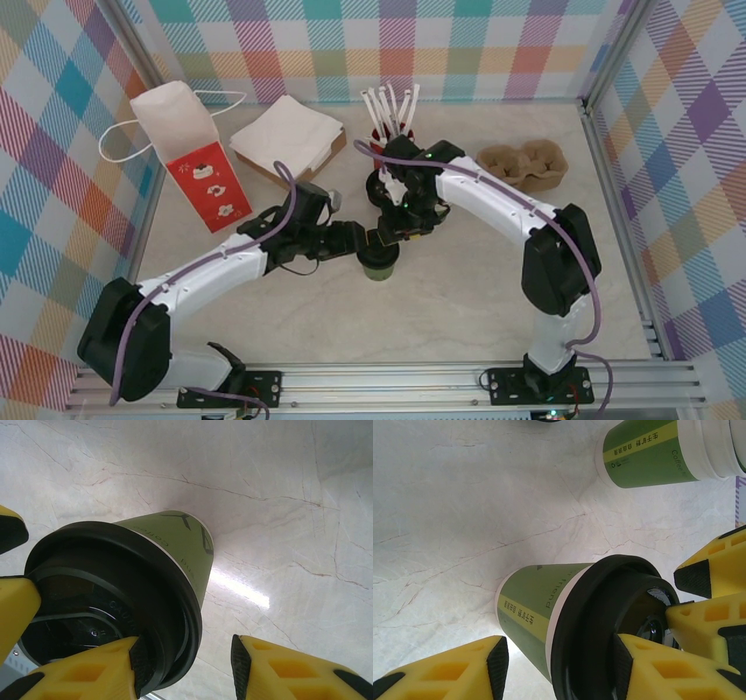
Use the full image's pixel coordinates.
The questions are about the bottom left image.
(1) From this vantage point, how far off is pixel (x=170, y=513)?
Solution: 0.172 m
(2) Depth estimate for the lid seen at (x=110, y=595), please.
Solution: 0.087 m
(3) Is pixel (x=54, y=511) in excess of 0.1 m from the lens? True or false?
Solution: true
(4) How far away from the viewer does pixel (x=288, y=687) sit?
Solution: 0.056 m
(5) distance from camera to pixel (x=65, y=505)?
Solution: 0.222 m
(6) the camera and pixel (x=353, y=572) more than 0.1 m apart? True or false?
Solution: true
